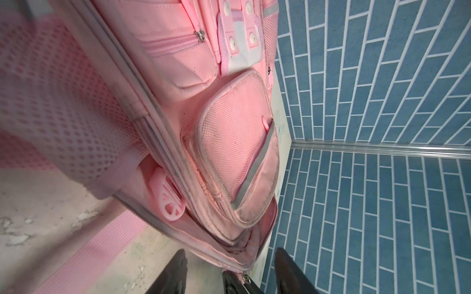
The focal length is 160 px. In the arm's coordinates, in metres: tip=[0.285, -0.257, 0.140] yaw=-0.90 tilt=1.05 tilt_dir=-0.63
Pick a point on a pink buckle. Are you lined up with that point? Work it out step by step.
Pink buckle: at (170, 204)
Spot straight below the gripper: (110, 201)
Error right in the picture ≈ 0.003 m
Error up in the picture ≈ 0.017 m
Picture right, in the arm's axes = (cos(yaw), sin(yaw)) = (cos(-0.90), sin(-0.90)) = (0.622, -0.783)
Picture up, in the arm's axes = (-sin(yaw), cos(yaw)) = (0.783, 0.622)
Move = error right × picture right + error up × picture up = 0.003 × (0.622, -0.783) + 0.017 × (0.783, 0.622) = (0.015, 0.008) m
Goal = tip + move = (0.285, -0.257) + (0.015, 0.008) = (0.300, -0.249) m
Distance to move = √(0.015² + 0.008²) = 0.017 m
Lined up (within 0.02 m)? 0.017 < 0.02, so yes
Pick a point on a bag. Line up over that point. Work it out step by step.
Bag: at (162, 134)
Spot straight below the gripper: (110, 201)
Error right in the picture ≈ 0.001 m
Error up in the picture ≈ 0.063 m
Picture right, in the arm's axes = (cos(yaw), sin(yaw)) = (cos(-0.90), sin(-0.90)) = (0.622, -0.783)
Picture up, in the arm's axes = (-sin(yaw), cos(yaw)) = (0.783, 0.622)
Move = error right × picture right + error up × picture up = 0.001 × (0.622, -0.783) + 0.063 × (0.783, 0.622) = (0.050, 0.038) m
Goal = tip + move = (0.285, -0.257) + (0.050, 0.038) = (0.335, -0.219) m
Distance to move = √(0.050² + 0.038²) = 0.063 m
Lined up before moving (within 0.02 m)? 0.063 ≥ 0.02, so no
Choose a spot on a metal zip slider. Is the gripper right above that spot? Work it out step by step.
Metal zip slider: at (200, 34)
Spot straight below the gripper: (110, 201)
Error right in the picture ≈ 0.074 m
Error up in the picture ≈ 0.145 m
Picture right, in the arm's axes = (cos(yaw), sin(yaw)) = (cos(-0.90), sin(-0.90)) = (0.622, -0.783)
Picture up, in the arm's axes = (-sin(yaw), cos(yaw)) = (0.783, 0.622)
Move = error right × picture right + error up × picture up = 0.074 × (0.622, -0.783) + 0.145 × (0.783, 0.622) = (0.160, 0.032) m
Goal = tip + move = (0.285, -0.257) + (0.160, 0.032) = (0.445, -0.225) m
Distance to move = √(0.160² + 0.032²) = 0.163 m
Lined up (within 0.02 m)? 0.163 ≥ 0.02, so no
